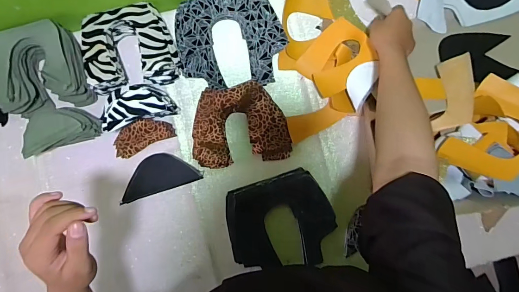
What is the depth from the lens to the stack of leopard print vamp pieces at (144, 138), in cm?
60.7
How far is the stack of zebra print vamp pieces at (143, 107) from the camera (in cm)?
57.7
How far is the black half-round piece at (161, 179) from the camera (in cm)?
60.7
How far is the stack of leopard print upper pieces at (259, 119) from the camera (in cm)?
59.4
